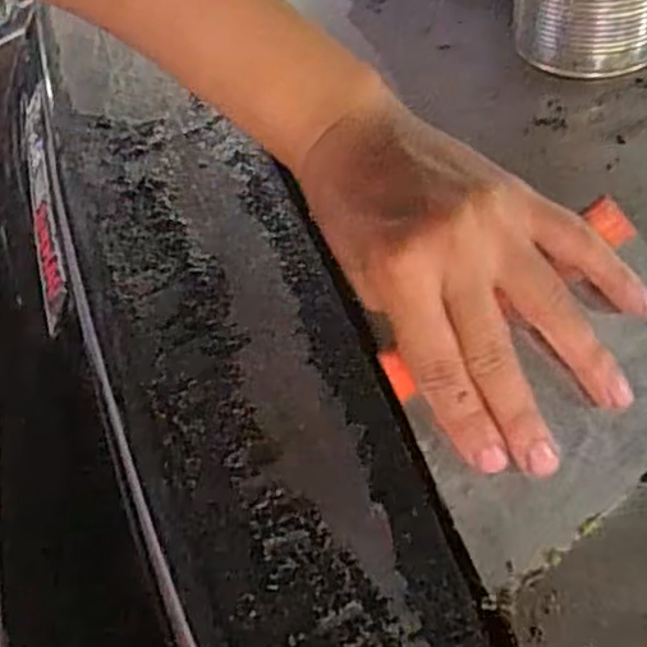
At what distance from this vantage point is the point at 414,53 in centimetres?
54.1

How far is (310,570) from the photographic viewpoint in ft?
1.005

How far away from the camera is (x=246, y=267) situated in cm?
40.9

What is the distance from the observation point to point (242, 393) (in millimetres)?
359

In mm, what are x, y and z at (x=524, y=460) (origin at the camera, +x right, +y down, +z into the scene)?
(75, 51, 296)

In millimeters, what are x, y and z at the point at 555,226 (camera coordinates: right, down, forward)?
(89, -37, 297)

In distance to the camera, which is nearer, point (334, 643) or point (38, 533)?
point (334, 643)

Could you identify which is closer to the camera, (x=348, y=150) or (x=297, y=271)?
(x=348, y=150)

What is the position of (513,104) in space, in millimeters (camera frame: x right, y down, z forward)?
(116, -134, 470)

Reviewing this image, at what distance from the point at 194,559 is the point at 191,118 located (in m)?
0.294

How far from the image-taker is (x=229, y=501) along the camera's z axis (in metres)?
0.326

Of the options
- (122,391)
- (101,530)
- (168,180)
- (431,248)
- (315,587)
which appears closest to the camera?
(431,248)

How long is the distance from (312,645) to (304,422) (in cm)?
9.0

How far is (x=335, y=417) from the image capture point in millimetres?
346

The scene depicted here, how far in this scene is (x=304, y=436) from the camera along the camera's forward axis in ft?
1.120

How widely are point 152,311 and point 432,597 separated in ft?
0.630

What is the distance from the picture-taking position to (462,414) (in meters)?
0.292

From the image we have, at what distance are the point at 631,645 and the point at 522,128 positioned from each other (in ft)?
0.931

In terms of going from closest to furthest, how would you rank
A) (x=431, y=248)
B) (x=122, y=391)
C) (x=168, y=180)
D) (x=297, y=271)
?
(x=431, y=248) < (x=122, y=391) < (x=297, y=271) < (x=168, y=180)

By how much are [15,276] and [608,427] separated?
192.8 cm

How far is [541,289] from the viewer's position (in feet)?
0.949

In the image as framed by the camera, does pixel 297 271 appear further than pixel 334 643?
Yes

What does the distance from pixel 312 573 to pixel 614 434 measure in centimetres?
12.9
